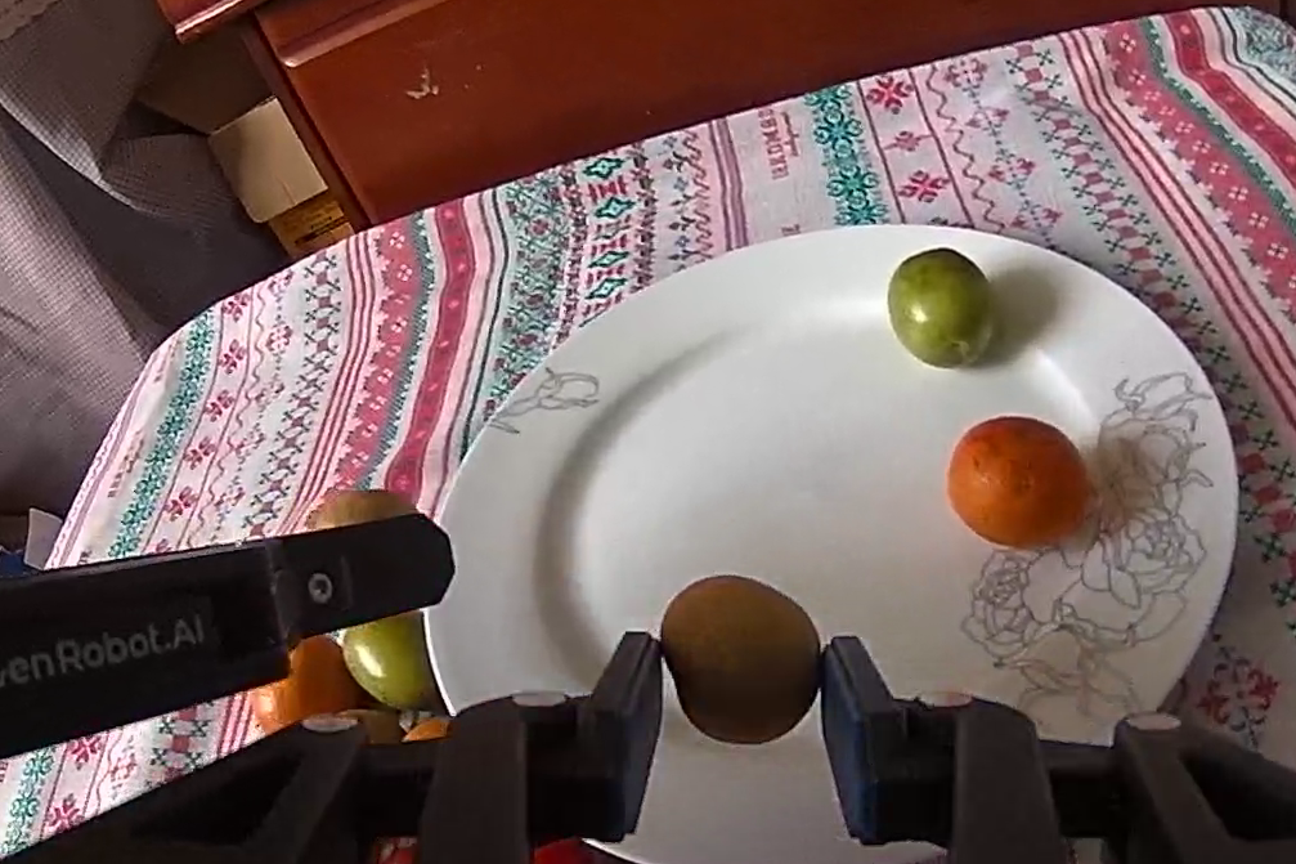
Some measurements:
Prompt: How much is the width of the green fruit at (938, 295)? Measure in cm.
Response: ~2.8 centimetres.

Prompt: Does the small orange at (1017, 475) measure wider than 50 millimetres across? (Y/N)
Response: N.

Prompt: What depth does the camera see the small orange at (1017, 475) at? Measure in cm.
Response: ~19.7 centimetres.

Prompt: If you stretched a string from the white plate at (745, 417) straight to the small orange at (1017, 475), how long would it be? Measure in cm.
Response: ~9.4 centimetres.

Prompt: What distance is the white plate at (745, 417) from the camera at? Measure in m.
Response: ~0.270 metres.

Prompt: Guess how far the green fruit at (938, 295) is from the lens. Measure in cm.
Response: ~25.1 centimetres.

